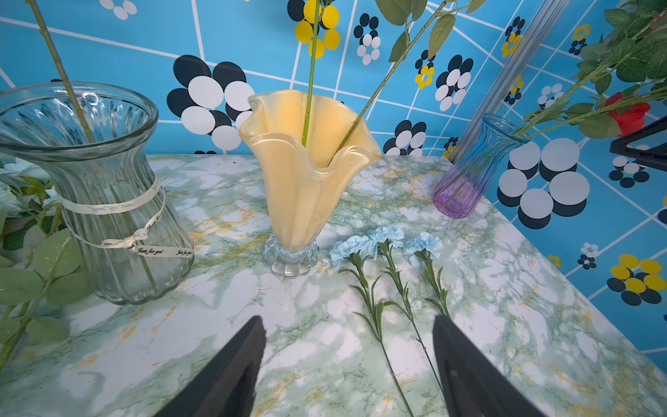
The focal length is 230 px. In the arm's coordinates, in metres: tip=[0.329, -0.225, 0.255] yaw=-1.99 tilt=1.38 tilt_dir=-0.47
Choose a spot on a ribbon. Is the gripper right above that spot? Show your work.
Ribbon: at (153, 249)
Going straight down, the gripper lands: below the image
Error right in the image: about -0.167 m
Error up in the image: about 0.115 m
Image right, in the arm's axes = (cos(yaw), sin(yaw)) = (cos(-1.99), sin(-1.99)) = (-0.407, -0.913)
Image up, in the arm's axes = (-sin(yaw), cos(yaw)) = (0.913, -0.407)
Move = error right * image right + error up * image up = -0.167 * (-0.407, -0.913) + 0.115 * (0.913, -0.407) = (0.173, 0.106) m
New position = tip + move = (0.329, -0.225) + (0.173, 0.106) = (0.502, -0.119) m
Length of the move = sqrt(0.173^2 + 0.106^2) = 0.203 m
Lined up (within 0.02 m)? 0.203 >= 0.02, so no
